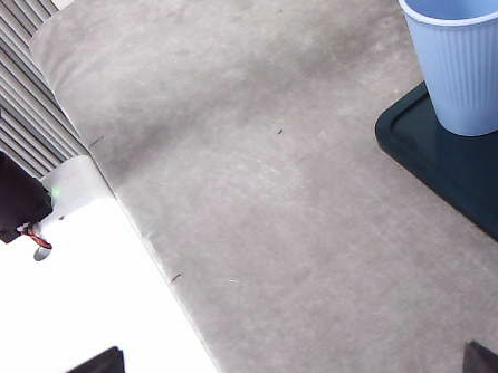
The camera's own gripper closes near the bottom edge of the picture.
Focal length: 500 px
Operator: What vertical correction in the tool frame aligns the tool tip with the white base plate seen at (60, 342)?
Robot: Down: 5.7in.
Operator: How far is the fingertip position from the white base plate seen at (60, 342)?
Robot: 13.0in.
